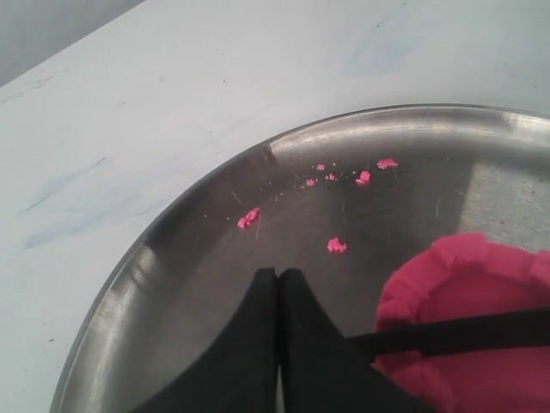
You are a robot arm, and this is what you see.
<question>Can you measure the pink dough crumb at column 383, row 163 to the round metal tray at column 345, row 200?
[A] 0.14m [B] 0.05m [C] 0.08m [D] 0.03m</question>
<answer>[D]</answer>
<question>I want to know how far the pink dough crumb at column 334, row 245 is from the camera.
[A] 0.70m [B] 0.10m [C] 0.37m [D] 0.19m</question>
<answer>[D]</answer>
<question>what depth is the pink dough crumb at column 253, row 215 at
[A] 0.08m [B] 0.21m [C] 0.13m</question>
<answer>[B]</answer>
